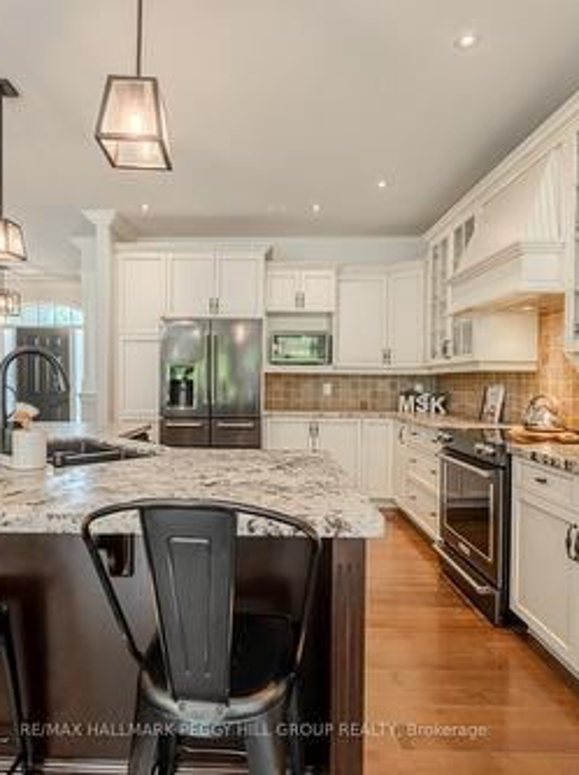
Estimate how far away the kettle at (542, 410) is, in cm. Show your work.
Edges: (521, 419), (562, 419)
True size ≈ 24.1 cm
Size in the image = 562 − 521 = 41 px
Focal length ≈ 540 px
Depth = focal length × true size / size in the image = 540 × 24.1 / 41 = 317.4 cm
